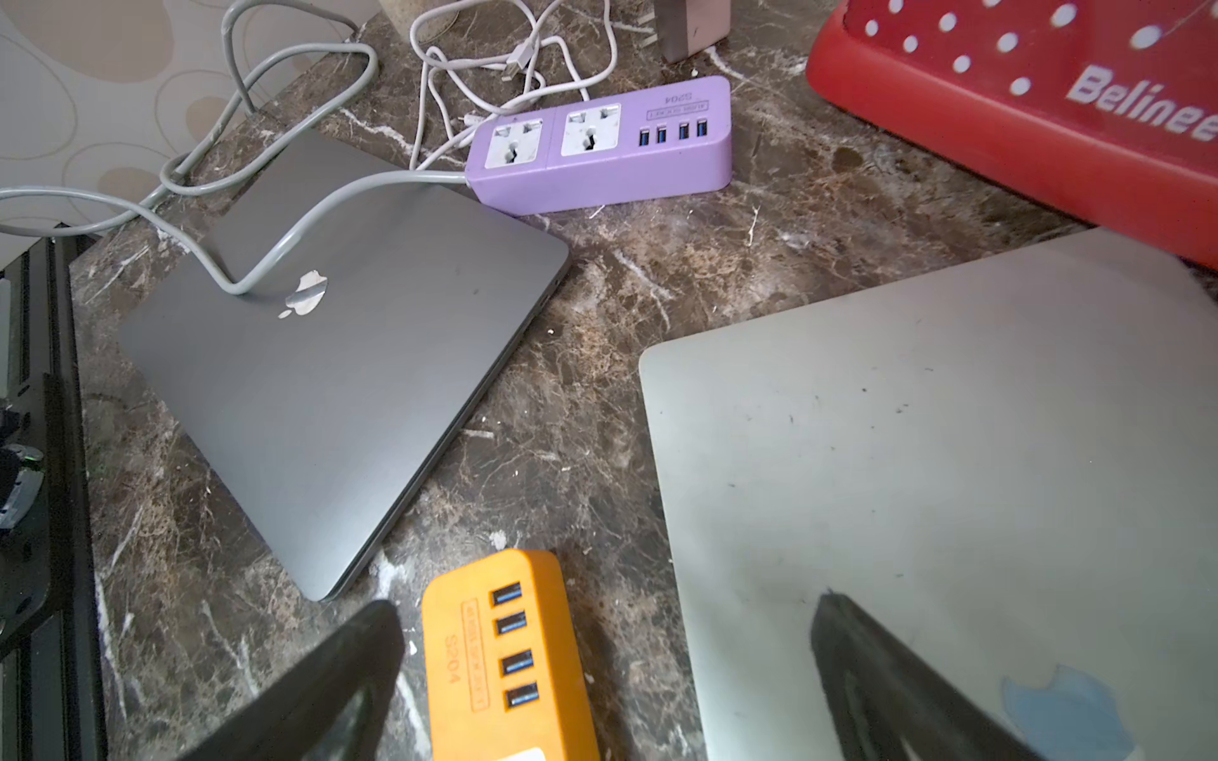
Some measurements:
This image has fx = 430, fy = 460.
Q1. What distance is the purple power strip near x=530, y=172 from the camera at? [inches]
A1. The depth is 9.8 in.

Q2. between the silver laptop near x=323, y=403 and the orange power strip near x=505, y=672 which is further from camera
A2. The silver laptop is more distant.

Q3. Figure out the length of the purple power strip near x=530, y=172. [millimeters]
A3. close to 156 mm

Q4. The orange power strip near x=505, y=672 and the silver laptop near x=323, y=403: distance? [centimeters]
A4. Close to 17.7 cm.

